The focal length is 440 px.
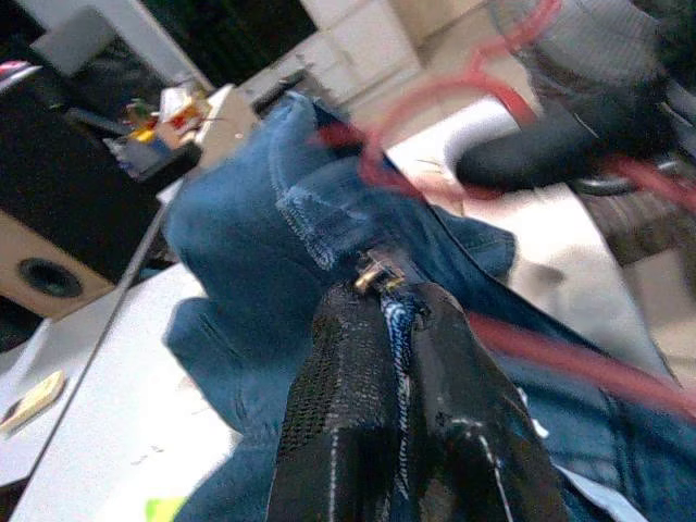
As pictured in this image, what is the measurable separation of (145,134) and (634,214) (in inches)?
41.40

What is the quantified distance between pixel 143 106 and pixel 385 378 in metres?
1.244

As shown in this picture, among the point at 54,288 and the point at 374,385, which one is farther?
the point at 54,288

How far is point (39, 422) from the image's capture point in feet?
2.207

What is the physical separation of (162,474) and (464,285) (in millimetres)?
382

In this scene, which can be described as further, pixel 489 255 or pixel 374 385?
pixel 489 255

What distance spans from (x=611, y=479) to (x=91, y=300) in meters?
0.897

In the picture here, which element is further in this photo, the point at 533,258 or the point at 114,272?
the point at 114,272

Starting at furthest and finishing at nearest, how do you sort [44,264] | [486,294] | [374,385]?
[44,264], [486,294], [374,385]

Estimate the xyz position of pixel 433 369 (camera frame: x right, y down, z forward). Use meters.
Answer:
(0.012, 0.016, 0.063)

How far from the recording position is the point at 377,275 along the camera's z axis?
85mm

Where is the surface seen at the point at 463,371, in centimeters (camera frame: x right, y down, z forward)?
(1.6, 1.6, 6.2)

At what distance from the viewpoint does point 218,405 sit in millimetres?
273

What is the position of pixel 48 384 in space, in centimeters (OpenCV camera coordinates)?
(-47.9, 19.8, 70.2)

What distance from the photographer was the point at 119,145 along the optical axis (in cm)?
108.3

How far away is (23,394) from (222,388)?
737mm

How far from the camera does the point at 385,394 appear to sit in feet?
0.202

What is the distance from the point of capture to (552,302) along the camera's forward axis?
0.965ft

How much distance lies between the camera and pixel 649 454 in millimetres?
208

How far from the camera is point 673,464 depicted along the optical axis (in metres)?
0.202

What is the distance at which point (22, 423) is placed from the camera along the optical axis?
2.302 feet

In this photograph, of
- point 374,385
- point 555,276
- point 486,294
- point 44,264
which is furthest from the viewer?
point 44,264

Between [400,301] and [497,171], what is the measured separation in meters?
0.094
